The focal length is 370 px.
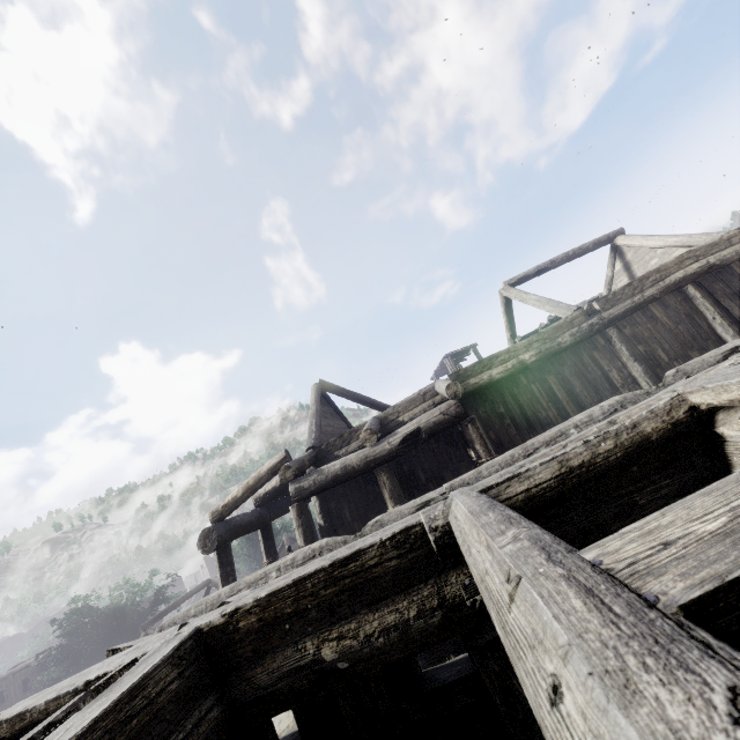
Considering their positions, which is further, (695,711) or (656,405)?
(656,405)

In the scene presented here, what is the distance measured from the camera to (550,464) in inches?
109

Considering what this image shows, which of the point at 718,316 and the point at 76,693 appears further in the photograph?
the point at 718,316

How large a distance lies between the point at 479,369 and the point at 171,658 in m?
9.60

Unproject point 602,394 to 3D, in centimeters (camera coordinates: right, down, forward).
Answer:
(629, 67, 998)

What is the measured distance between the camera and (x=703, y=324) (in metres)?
9.88

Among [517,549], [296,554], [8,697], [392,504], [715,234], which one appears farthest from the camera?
[8,697]

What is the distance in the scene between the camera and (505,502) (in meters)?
2.71

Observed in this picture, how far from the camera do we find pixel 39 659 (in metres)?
29.4

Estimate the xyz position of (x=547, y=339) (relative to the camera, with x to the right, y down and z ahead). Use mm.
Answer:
(5078, -877, 10586)

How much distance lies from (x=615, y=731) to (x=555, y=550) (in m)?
0.64

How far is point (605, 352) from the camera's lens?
1022 cm

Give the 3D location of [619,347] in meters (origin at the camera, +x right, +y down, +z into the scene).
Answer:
(6.79, -0.61, 10.09)

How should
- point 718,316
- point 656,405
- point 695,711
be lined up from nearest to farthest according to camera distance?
1. point 695,711
2. point 656,405
3. point 718,316

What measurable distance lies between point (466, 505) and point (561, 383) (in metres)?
9.28

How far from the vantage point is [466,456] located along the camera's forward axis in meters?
10.3

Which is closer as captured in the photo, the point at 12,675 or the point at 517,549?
the point at 517,549

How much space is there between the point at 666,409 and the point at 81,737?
4.05 meters

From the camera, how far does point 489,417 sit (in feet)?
34.0

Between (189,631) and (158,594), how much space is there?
136ft

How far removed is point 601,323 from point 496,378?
327 cm

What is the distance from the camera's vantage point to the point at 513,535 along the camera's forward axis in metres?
1.38

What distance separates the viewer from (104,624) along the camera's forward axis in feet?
105
